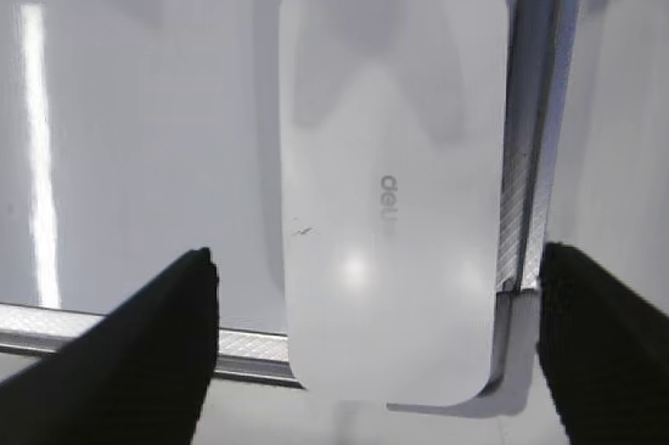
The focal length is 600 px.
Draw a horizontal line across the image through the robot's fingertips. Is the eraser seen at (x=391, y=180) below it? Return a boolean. False
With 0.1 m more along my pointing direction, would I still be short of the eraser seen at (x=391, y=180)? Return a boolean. False
